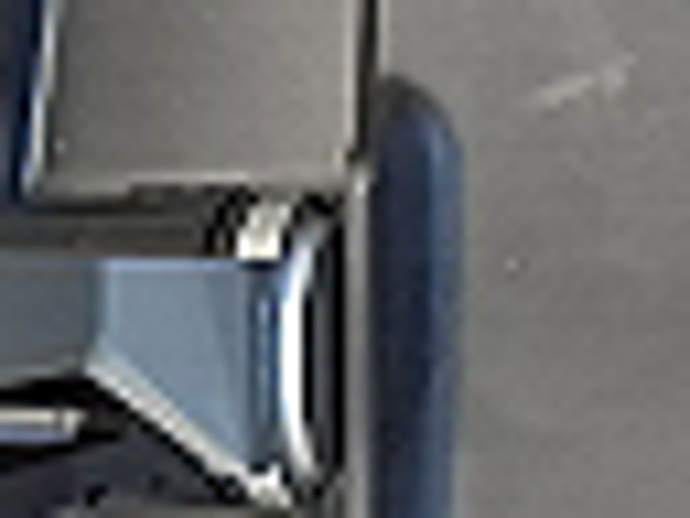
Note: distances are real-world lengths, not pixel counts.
The distance of the spot at [512, 178] from the spot at [242, 307] is about 13 cm.
Seen from the camera, the spot at [242, 307] lies at a depth of 32 cm.
The direct distance between the spot at [361, 70] and the spot at [134, 91] works out to 12 cm.
